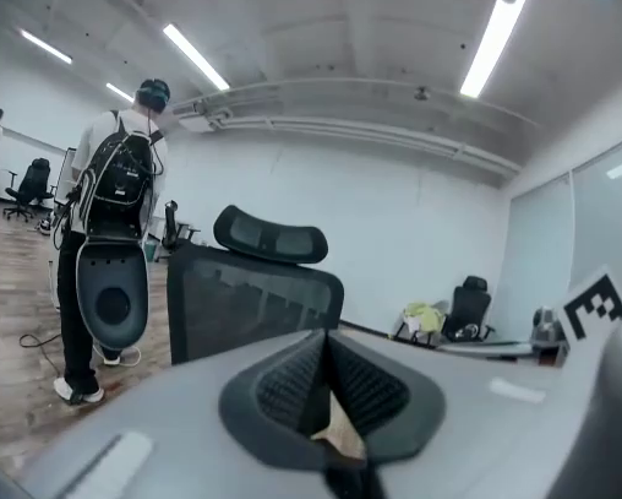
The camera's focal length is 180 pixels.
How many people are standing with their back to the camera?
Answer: One person is standing with their back to the camera.
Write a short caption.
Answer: A wide-angle view from a gripper shows an office space with mesh chairs and a person facing away.
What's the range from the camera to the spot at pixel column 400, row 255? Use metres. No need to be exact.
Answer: about 2.4 m
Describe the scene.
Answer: This is a fisheye view of a room with pale walls, a wood-look floor and long ceiling lights. A person in a white top and dark trousers stands on the left wearing a backpack, and dark office chairs are spread around the room. A gripper with dark textured fingers fills the lower part of the view, above a pale surface.
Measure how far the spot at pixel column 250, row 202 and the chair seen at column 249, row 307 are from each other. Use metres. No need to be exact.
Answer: about 2.9 m
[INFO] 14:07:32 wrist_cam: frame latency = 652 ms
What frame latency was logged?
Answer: The logged frame latency was 652 ms.
